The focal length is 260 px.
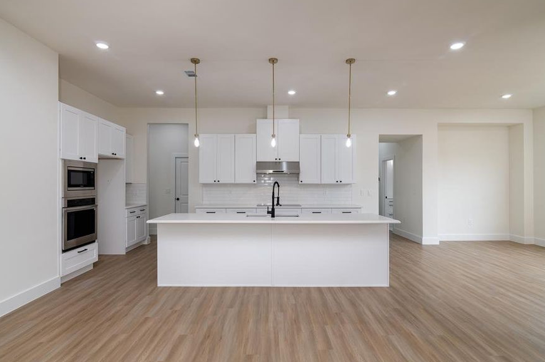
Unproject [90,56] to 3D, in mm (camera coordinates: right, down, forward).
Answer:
(-2375, -1631, 3370)

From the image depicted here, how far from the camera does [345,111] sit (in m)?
5.93

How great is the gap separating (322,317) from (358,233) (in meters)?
1.24

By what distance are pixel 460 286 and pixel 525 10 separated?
3155 millimetres

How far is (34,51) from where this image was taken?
3.00 metres

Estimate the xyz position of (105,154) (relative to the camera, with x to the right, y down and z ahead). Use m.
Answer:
(-2.85, -0.45, 4.39)

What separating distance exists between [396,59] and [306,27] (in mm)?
1476

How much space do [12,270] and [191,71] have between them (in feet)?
10.5

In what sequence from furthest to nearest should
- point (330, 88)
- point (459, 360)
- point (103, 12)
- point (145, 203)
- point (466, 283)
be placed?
point (145, 203)
point (330, 88)
point (466, 283)
point (103, 12)
point (459, 360)

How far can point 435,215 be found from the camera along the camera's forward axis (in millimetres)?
5902

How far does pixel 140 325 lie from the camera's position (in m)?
2.43

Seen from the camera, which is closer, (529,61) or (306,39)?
(306,39)

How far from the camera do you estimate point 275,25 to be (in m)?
2.71

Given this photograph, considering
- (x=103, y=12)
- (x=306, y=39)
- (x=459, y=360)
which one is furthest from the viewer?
(x=306, y=39)

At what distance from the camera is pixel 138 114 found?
5.81 meters

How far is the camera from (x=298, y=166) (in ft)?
17.8

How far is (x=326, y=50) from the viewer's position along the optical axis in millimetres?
3235

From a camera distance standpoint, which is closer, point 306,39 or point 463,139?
point 306,39

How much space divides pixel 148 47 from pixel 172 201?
4473 millimetres

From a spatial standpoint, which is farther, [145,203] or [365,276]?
[145,203]

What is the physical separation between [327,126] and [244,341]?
4.78 meters

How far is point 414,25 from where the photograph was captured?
8.94 ft

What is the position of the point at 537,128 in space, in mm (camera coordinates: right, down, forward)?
(5855, -1172, 5834)
